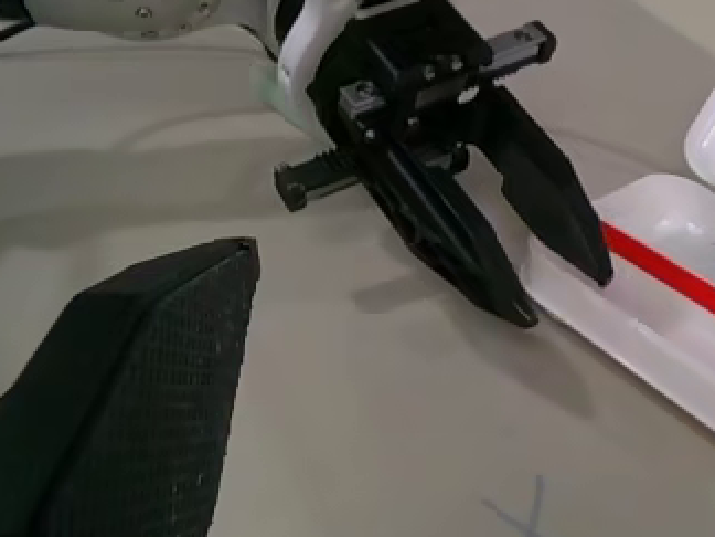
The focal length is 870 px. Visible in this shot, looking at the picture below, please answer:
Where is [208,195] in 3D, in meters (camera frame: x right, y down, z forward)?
(-0.060, -0.031, 0.370)

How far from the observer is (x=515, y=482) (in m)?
0.246

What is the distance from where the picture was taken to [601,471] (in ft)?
0.804

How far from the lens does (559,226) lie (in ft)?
0.967

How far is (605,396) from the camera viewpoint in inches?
10.46

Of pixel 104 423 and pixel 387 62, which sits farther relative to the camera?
pixel 387 62

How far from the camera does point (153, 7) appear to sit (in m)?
0.307

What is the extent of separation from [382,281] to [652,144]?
0.547 ft

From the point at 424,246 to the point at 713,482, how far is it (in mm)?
118

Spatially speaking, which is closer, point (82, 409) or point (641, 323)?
point (82, 409)

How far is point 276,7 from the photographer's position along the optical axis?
0.988ft

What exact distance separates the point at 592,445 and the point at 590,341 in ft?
0.131

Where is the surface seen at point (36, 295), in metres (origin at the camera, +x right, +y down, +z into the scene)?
(-0.111, 0.009, 0.325)

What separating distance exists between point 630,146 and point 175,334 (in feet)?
1.157

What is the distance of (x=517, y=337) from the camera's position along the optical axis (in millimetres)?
289

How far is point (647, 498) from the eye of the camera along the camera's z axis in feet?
0.777

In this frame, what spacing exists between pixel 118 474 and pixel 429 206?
21.9cm

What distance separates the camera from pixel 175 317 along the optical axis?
0.082 m

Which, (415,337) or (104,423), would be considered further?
(415,337)

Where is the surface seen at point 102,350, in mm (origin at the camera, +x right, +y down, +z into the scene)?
(-20, 6, 73)

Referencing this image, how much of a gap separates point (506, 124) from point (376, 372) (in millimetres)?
98
